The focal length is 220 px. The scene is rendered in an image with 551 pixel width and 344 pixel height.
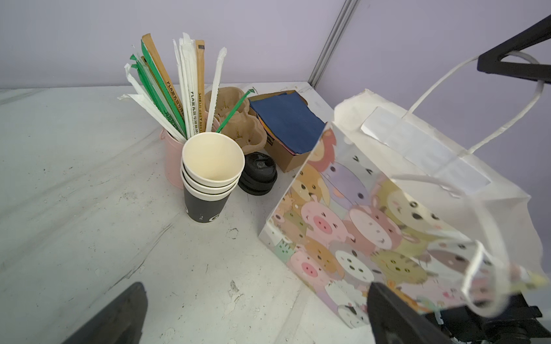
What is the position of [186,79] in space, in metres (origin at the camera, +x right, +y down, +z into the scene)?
(-0.147, -0.142, 0.350)

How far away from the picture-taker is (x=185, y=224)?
377 millimetres

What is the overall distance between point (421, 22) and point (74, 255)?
0.92 metres

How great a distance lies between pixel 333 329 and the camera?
0.36 meters

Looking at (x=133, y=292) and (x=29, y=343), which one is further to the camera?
(x=29, y=343)

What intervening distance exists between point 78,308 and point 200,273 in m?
0.15

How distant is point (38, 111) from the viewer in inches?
15.79

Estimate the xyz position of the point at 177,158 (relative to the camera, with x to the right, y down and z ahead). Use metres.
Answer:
(-0.166, -0.021, 0.359)

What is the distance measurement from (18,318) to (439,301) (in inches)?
18.75

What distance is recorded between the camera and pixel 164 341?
27.7cm

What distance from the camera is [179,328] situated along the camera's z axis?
29.1 cm

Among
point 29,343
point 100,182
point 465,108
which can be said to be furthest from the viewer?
point 465,108

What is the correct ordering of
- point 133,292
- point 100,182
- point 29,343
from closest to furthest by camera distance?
point 133,292
point 29,343
point 100,182

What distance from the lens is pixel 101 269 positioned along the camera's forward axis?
0.29 metres

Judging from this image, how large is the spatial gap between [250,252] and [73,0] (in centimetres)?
56.2

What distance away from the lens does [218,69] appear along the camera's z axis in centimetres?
36.8

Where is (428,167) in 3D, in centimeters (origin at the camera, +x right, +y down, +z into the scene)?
(18.7, -0.5, 28.6)

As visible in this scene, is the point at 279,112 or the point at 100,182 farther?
the point at 279,112

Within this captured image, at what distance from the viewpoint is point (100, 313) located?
70mm

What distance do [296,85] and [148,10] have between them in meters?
0.53

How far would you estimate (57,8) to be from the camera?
391 millimetres

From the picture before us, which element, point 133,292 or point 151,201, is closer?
point 133,292

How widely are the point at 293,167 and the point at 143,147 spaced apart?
338mm
